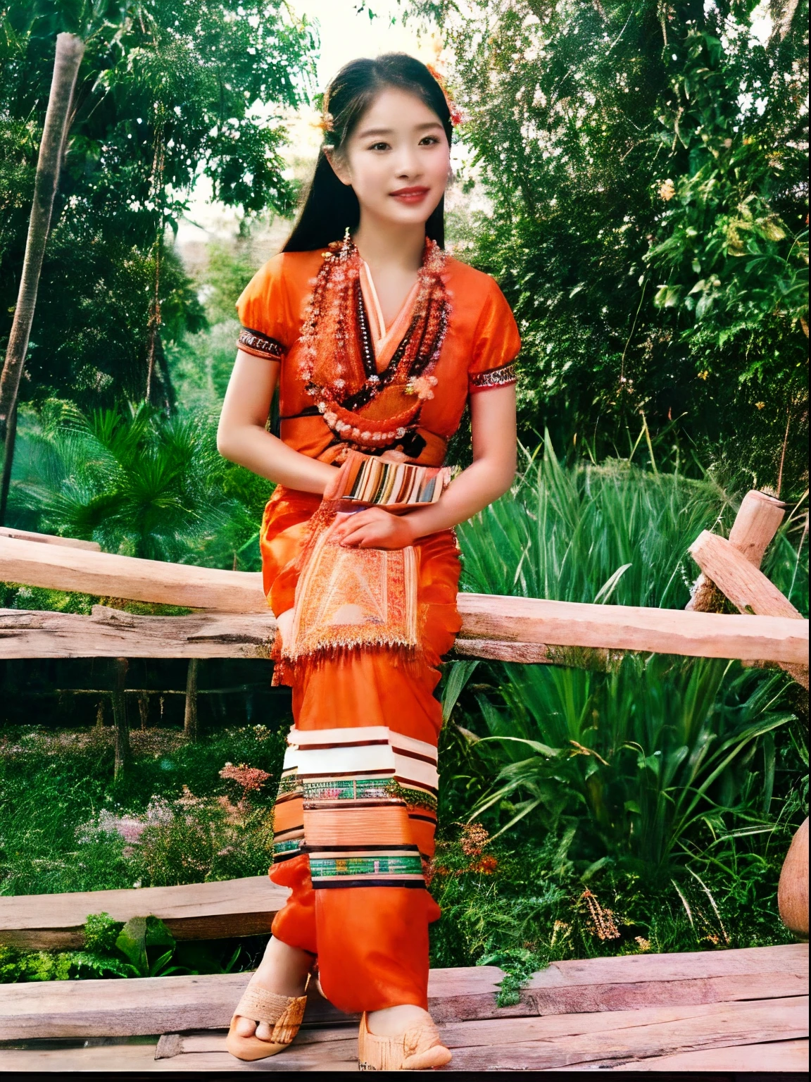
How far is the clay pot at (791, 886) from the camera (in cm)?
211.9
